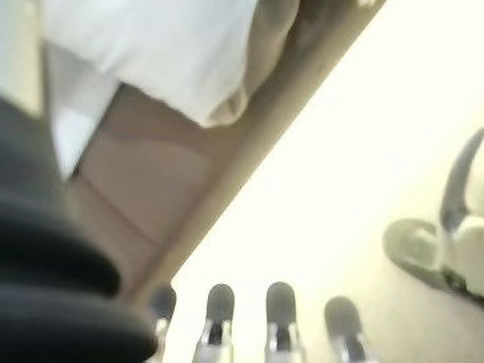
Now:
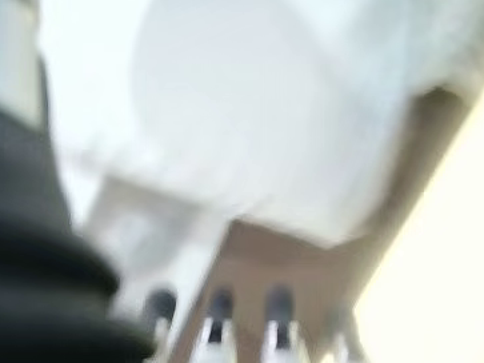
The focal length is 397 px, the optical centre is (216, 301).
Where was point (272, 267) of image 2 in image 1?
[149, 145]
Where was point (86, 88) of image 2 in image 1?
out of view
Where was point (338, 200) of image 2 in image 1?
[197, 68]
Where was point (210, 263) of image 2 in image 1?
[88, 132]
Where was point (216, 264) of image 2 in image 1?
[95, 135]
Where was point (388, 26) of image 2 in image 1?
out of view
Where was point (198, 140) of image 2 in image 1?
out of view
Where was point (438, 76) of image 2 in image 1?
out of view
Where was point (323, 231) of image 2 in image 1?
[185, 102]
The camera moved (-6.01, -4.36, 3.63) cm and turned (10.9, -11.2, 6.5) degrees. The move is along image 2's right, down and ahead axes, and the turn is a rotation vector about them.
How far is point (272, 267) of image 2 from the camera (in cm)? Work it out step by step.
In image 1: (149, 145)
Lens distortion: small
Corrected for the turn = (149, 145) rotated by (-10.9, 11.2, -6.5) degrees = (217, 233)
Shift in x = 217 − 272 = -55 px
Pixels from centre = 217 − 216 = 1 px
Depth = (focal length × move right − pixels from centre × move ahead) ÷ shift = (397 × (-6.01) − 1 × 3.63) ÷ (-55) = (-2385.97 − 3.63) ÷ (-55) = -2389.6 ÷ (-55) = 43.4 cm
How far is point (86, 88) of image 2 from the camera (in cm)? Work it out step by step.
In image 1: out of view, so can't triangulate
Estimated depth ≈ 34.6 cm
